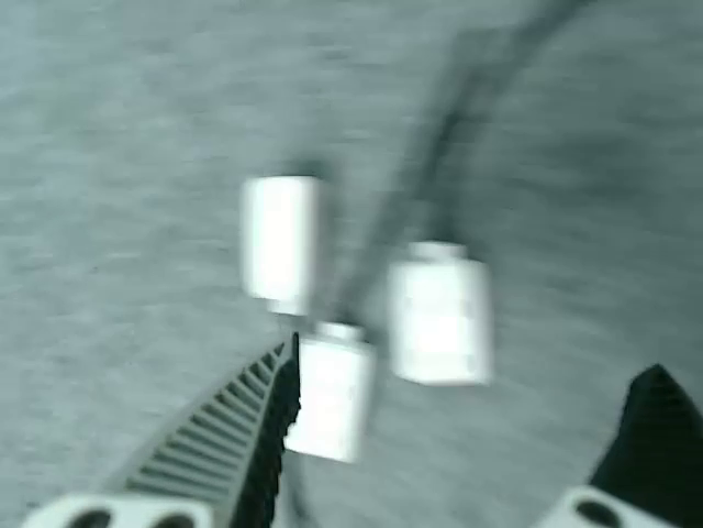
Q1. Which is more close to camera, the surface at <169, 477> or the surface at <689, 384>?
Options: the surface at <689, 384> | the surface at <169, 477>
A1. the surface at <169, 477>

Q2. Which is more close to camera, the surface at <593, 56> or the surface at <163, 147>?
Options: the surface at <593, 56> | the surface at <163, 147>
A2. the surface at <593, 56>

Q3. Which is more close to camera, the surface at <92, 380> or the surface at <611, 107>?
Options: the surface at <92, 380> | the surface at <611, 107>
A3. the surface at <611, 107>

Q4. Let me know the depth of the surface at <446, 419>.
Options: 108 mm | 53 mm | 222 mm
A4. 222 mm

Q5. Judging from the image, how far is the surface at <593, 56> from the surface at <92, 380>?
Options: 925 mm | 497 mm | 267 mm
A5. 267 mm

